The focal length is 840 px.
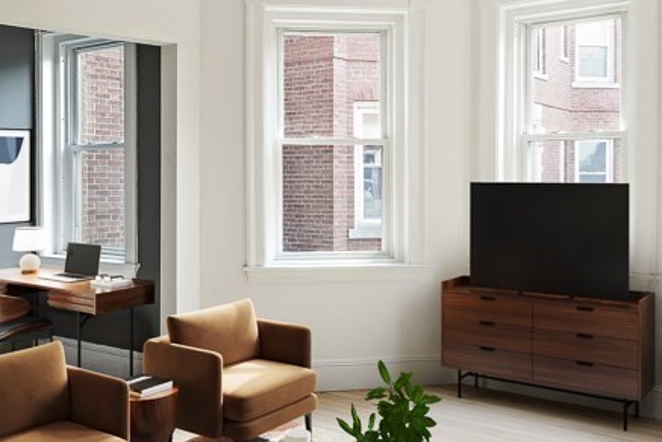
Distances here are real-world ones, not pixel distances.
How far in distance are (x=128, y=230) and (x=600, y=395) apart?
3.31 m

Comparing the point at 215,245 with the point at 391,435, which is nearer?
the point at 391,435

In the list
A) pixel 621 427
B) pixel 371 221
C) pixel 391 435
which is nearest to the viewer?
pixel 391 435

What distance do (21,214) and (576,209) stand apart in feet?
13.6

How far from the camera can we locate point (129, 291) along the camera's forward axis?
529 cm

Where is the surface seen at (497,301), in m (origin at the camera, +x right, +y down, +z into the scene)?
(0.99, 0.49, 5.07)

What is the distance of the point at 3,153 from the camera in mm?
6357

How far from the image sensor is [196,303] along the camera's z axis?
516 cm

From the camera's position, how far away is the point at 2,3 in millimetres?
4003

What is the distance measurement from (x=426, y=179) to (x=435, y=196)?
126 mm

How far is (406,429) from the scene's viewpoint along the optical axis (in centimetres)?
245

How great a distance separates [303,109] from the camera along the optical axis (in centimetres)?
556

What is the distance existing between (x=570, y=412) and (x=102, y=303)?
113 inches

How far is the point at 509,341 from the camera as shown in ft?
16.5

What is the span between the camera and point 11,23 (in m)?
4.09

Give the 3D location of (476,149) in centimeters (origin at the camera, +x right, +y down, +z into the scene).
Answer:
(93, -46, 551)

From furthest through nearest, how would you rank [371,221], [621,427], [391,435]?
1. [371,221]
2. [621,427]
3. [391,435]

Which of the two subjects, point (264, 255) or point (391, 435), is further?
point (264, 255)

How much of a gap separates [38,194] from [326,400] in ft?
9.75

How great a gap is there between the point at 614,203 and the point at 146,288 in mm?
2896

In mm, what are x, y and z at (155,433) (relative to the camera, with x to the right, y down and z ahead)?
(-743, 897, 3483)

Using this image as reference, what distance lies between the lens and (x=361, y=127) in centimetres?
559
